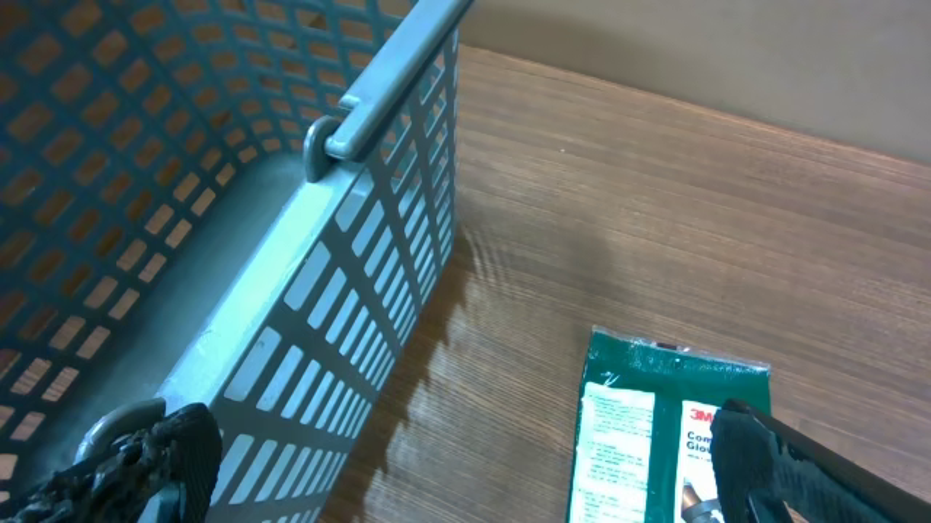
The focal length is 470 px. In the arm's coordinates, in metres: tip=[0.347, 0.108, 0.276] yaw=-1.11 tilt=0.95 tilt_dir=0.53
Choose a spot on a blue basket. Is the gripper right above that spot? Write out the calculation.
Blue basket: at (220, 218)
Where the gripper would land: (502, 490)
Error right in the picture: about -0.262 m
Error up in the picture: about 0.233 m
Picture right, in the arm's axes = (cos(yaw), sin(yaw)) = (cos(-1.11), sin(-1.11)) = (0.445, -0.896)
Picture up, in the arm's axes = (-sin(yaw), cos(yaw)) = (0.896, 0.445)
Move = error right * picture right + error up * picture up = -0.262 * (0.445, -0.896) + 0.233 * (0.896, 0.445) = (0.092, 0.338) m
Target = tip + move = (0.347, 0.108) + (0.092, 0.338) = (0.439, 0.446) m
Distance to move = sqrt(0.092^2 + 0.338^2) = 0.350 m
Lined up (within 0.02 m)? 0.350 >= 0.02, so no
